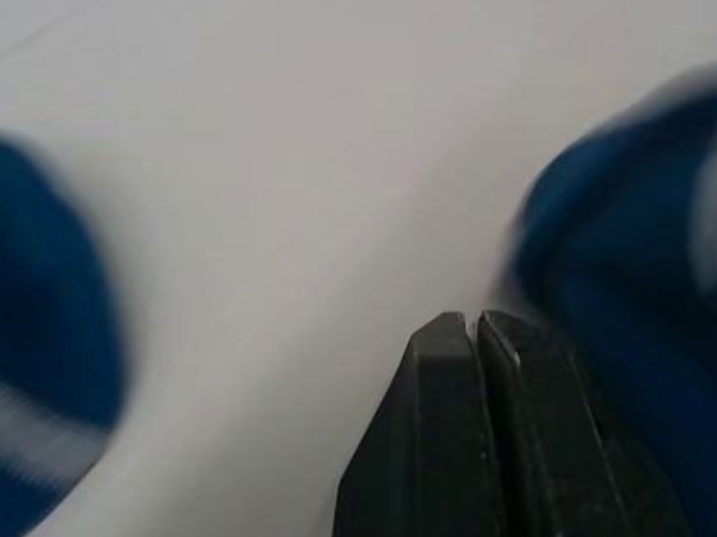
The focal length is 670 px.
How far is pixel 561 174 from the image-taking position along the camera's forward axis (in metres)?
0.106

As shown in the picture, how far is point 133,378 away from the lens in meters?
0.110

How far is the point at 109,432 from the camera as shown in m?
0.104

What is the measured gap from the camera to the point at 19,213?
11.8 cm

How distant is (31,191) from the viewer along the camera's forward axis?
0.397 ft

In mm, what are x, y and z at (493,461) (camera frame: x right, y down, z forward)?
(13, 18, 62)

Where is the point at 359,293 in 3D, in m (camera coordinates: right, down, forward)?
(0.000, 0.004, 0.113)

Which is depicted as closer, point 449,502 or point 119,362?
point 449,502

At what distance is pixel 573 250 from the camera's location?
0.098 metres

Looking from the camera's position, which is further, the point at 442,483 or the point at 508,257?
the point at 508,257

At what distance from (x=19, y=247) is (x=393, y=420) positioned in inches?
3.03

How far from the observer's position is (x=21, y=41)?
0.172 meters

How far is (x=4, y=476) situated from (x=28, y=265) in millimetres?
34

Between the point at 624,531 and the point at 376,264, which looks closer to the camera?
the point at 624,531

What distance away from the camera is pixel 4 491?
0.096 m

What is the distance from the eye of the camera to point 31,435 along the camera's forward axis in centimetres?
10.0

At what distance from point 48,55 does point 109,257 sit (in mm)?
72

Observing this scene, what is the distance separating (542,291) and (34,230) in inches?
3.31

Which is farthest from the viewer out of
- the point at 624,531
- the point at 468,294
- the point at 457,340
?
the point at 468,294

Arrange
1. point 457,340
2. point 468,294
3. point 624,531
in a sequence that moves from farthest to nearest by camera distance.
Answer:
point 468,294 > point 457,340 > point 624,531

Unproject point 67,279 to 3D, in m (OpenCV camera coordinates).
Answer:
(-0.047, 0.002, 0.112)

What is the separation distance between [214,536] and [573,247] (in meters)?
0.066
